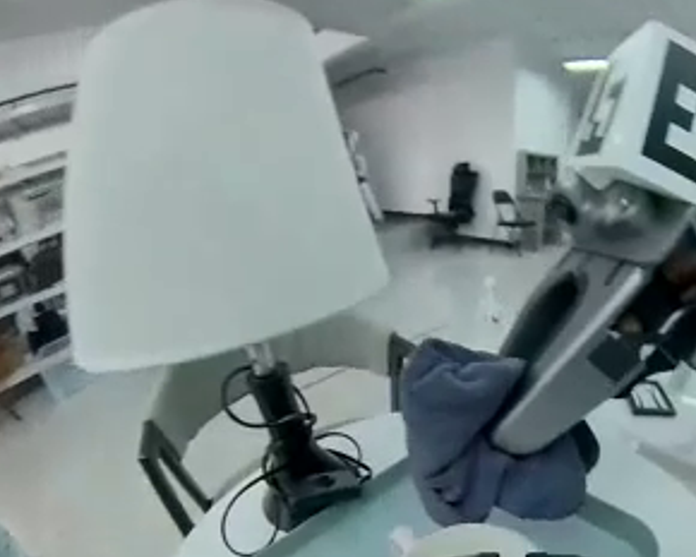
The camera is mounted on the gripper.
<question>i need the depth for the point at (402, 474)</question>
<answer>31.3 cm.</answer>
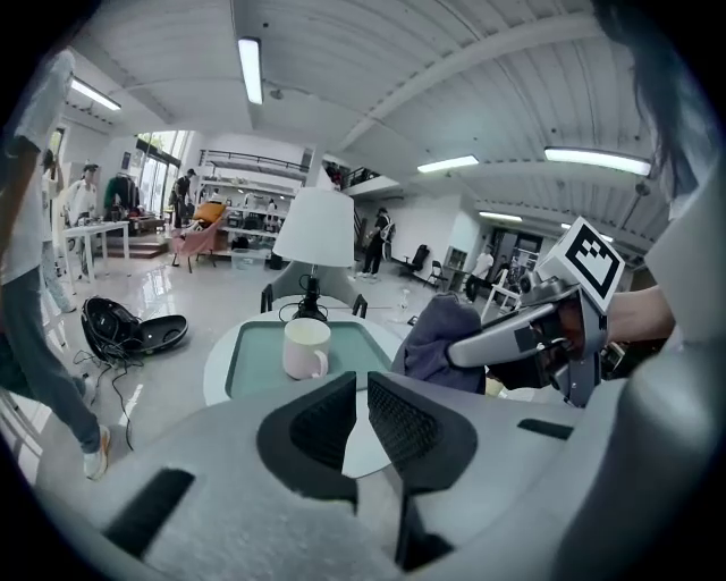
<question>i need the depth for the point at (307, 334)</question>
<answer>28.9 cm.</answer>
